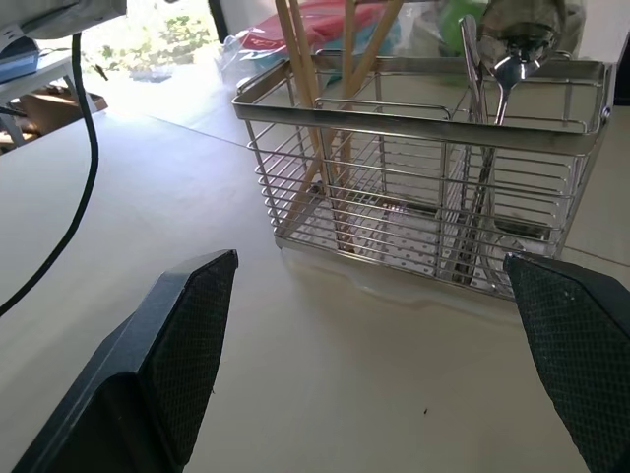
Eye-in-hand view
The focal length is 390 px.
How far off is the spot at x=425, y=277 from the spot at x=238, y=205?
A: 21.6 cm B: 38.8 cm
A
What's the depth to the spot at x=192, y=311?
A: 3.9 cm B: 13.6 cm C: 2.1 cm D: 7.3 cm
D
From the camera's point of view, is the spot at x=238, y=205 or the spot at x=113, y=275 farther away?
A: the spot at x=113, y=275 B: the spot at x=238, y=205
B
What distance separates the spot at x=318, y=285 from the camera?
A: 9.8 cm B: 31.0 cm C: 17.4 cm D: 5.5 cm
B
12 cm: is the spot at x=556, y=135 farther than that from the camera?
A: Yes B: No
A
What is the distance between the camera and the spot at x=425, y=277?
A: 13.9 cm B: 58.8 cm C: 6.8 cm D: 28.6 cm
D
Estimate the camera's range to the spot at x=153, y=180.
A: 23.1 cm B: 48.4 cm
B
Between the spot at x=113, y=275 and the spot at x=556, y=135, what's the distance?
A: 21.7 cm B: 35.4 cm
B
